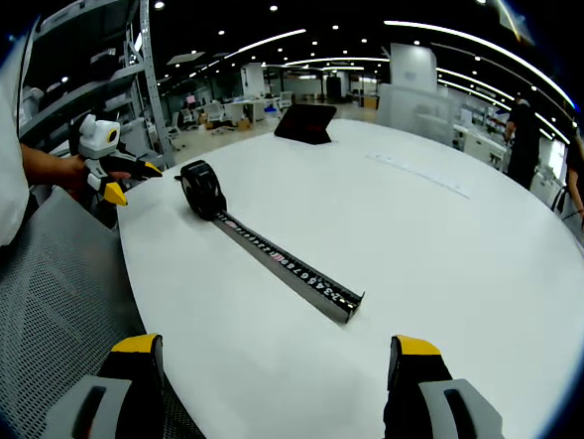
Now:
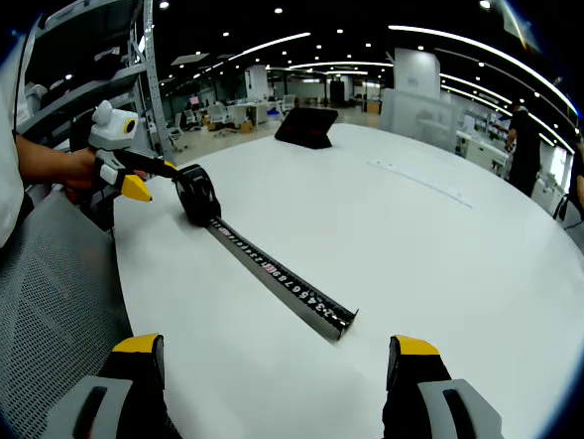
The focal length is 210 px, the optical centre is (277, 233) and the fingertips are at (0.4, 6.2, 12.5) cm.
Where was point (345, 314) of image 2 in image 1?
[351, 297]
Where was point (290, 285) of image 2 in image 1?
[298, 272]
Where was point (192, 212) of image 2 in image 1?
[199, 206]
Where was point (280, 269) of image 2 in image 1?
[287, 258]
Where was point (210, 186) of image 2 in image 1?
[216, 180]
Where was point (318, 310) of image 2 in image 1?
[327, 294]
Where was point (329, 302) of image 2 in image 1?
[336, 286]
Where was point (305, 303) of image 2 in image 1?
[314, 288]
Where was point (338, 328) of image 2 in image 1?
[346, 310]
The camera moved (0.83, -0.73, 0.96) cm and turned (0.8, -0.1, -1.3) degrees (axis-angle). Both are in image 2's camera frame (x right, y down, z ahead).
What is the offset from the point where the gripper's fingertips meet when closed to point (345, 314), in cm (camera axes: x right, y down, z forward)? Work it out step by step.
Match in image 1: (351, 297)
Lens distortion: too large to triangulate
Depth by eye: about 16.4 cm
Right of the camera: about 5.8 cm
Down from the camera: about 6.9 cm
From the fingertips = (right, down, depth) - fingertips = (5.8, 6.9, 16.4) - (0.4, 6.2, 12.5) = (5.4, 0.7, 3.9) cm
Between the fingers? no
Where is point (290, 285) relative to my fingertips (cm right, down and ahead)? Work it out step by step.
Match in image 1: (298, 272)
Lens distortion: small
Corrected for the turn = (298, 272) rotated by (-0.8, 0.1, 1.3) degrees = (298, 276)
Disparity in y = 276 - 285 = -9 px, too small to triangulate
Depth by eye: about 20.0 cm
Right of the camera = (x - centre x) * depth / focal length = (290 - 277) * 20.0 / 210 = 1.2 cm
Down from the camera = (y - centre y) * depth / focal length = (285 - 233) * 20.0 / 210 = 5.0 cm
From the fingertips = (right, down, depth) - fingertips = (1.2, 5.0, 20.0) - (0.4, 6.2, 12.5) = (0.8, -1.2, 7.5) cm
Between the fingers? no
